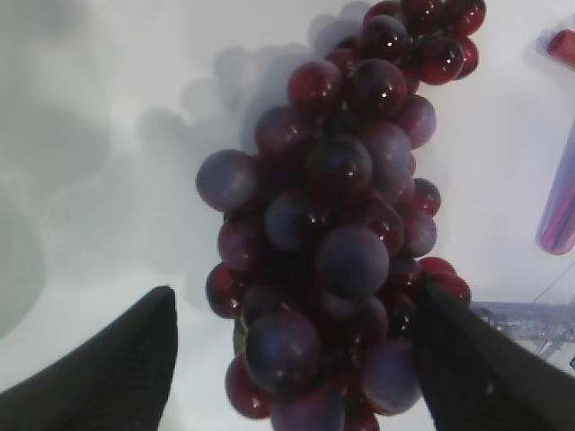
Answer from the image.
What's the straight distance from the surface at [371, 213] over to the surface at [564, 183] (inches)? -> ~5.6 in
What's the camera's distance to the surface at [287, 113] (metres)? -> ~0.133 m
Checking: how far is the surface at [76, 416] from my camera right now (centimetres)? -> ~6.6 cm
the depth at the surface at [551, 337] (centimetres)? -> ~22.1 cm
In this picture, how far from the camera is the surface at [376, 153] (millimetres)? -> ~127 mm
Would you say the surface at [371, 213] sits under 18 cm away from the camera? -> yes
